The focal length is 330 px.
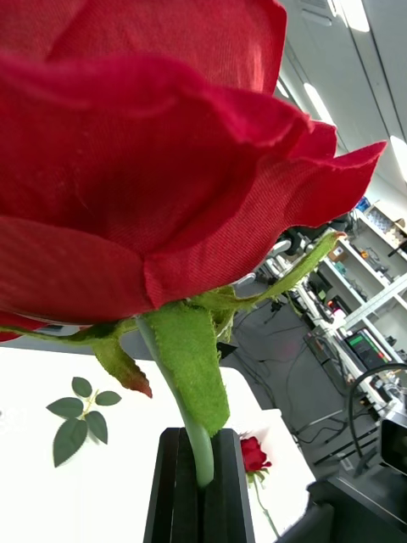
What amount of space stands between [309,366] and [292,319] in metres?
1.150

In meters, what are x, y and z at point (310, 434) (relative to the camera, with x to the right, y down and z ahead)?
(0.954, 1.428, 2.886)

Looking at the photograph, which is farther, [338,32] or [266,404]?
[338,32]

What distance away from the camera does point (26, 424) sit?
0.472 meters

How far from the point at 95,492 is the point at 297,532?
0.360m

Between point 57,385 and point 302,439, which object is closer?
point 57,385

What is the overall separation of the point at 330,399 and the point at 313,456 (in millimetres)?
1312

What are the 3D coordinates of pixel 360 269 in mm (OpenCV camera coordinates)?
(2508, -37, 5221)

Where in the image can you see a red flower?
(152, 170)

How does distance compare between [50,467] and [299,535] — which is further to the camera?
[50,467]

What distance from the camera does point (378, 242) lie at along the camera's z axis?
5111 millimetres

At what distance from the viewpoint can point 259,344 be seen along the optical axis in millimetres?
3457

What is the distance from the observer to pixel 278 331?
167.91 inches

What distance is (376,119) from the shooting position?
14.504 feet

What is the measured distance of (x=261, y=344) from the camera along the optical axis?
353.6 cm

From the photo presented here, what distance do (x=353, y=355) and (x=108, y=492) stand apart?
9.240 ft

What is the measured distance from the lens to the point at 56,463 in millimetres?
462

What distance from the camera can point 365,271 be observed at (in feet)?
17.010
